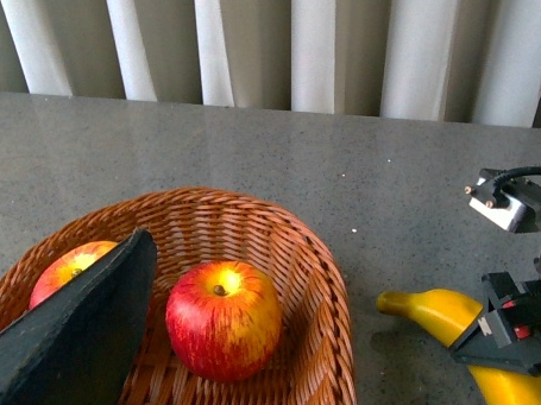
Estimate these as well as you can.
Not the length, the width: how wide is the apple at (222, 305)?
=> 7.2 cm
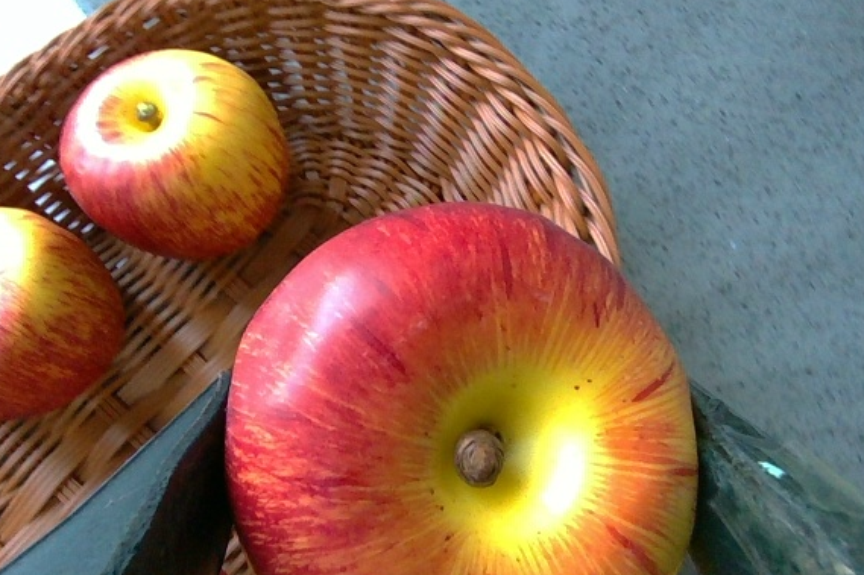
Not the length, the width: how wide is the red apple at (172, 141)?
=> 7.7 cm
